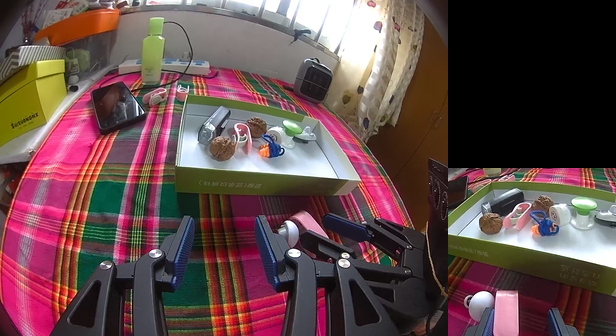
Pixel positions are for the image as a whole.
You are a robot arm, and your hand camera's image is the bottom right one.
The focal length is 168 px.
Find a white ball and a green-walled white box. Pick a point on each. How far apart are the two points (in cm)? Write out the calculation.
White ball: pixel (481, 302), depth ≈ 12.7 cm
Green-walled white box: pixel (529, 262), depth ≈ 14.7 cm
Difference across the image ≈ 4.9 cm
Depth difference = 14.7 - 12.7 = 2.0 cm
Distance = √(difference across the image² + depth difference²) = √(4.9² + 2.0²) = 5.3 cm
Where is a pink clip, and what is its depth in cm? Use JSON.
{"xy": [506, 322], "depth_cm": 11.2}
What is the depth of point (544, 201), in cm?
20.4
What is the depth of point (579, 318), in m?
0.129
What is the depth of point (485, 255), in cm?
16.7
